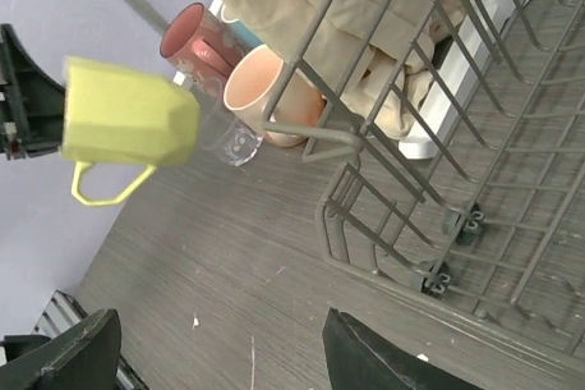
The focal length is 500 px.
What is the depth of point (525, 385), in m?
0.33
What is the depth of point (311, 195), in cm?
54.5
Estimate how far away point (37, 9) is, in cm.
72.5
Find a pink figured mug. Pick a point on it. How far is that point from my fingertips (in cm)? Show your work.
Where the fingertips would meet: at (220, 321), depth ≈ 14.9 cm
Pink figured mug: at (199, 44), depth ≈ 63.0 cm
Ahead = object depth - fingertip depth = 63.0 - 14.9 = 48.1 cm
Right of the fingertips ≈ -3.3 cm
Down from the fingertips ≈ -29.2 cm
Distance = sqrt(ahead^2 + right^2 + down^2) = sqrt(48.1^2 + (-3.3)^2 + (-29.2)^2) = 56.4 cm
